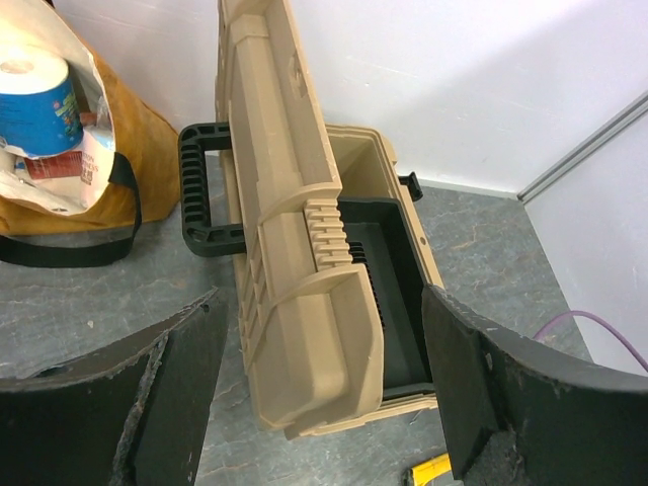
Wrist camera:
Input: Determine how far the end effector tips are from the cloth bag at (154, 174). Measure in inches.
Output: I estimate 17.6 in.
